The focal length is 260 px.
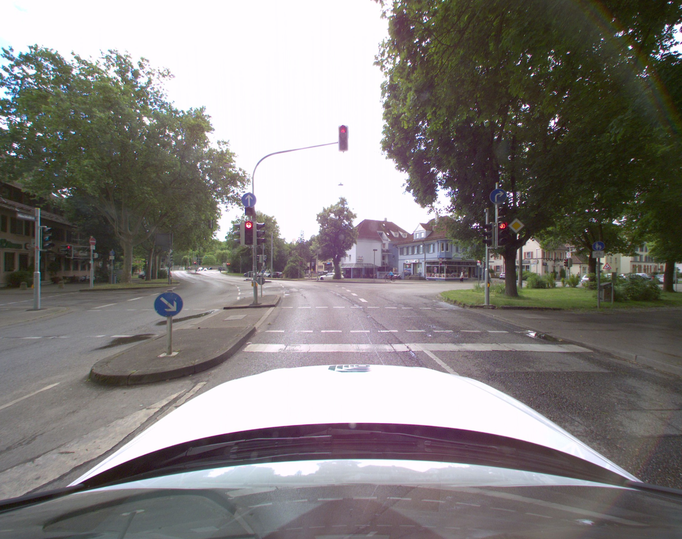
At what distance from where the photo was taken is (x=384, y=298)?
14065 millimetres

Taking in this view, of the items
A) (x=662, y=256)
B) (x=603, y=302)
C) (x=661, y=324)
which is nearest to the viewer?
(x=661, y=324)

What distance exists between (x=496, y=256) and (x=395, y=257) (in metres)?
48.4

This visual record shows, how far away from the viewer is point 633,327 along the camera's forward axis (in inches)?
277

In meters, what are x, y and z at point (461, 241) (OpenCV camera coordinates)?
(6.95, -1.53, 15.29)

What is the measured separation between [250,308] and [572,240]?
29197mm

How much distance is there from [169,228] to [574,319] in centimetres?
3682

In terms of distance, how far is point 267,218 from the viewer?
234ft

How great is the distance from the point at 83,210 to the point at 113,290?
32.7ft

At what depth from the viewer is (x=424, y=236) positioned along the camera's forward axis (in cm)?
4809

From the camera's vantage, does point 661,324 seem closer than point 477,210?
Yes

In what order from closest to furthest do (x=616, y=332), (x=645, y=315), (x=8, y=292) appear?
1. (x=616, y=332)
2. (x=645, y=315)
3. (x=8, y=292)

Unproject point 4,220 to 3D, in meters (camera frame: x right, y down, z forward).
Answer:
(-27.63, -3.80, 20.63)

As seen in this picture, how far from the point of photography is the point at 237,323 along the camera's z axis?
704 cm

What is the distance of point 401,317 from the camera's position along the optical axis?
26.6 feet

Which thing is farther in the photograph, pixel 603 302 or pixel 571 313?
pixel 603 302

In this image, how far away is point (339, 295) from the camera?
15.4 meters

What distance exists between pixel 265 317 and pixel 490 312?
775 centimetres

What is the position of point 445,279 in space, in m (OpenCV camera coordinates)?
(16.84, 1.88, 42.98)

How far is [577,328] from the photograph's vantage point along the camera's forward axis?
672 cm

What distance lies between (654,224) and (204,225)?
41.8 m

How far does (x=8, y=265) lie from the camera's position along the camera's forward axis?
837 inches

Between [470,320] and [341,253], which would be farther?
[341,253]
